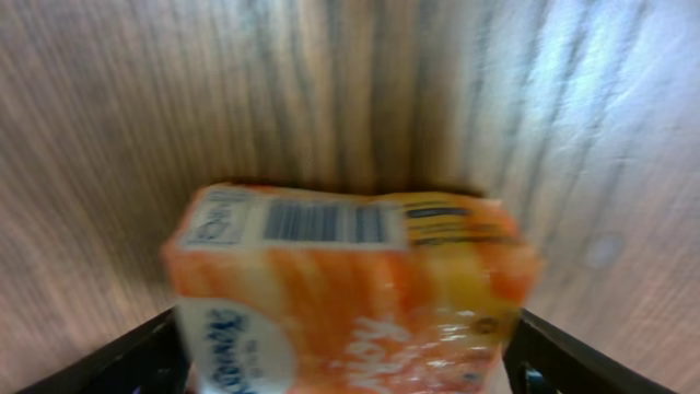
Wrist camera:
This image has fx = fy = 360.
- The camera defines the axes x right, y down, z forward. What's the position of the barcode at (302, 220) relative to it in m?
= -0.010, 0.005, 0.077
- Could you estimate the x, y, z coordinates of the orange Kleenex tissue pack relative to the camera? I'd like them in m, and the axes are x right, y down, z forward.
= 0.001, 0.020, 0.071
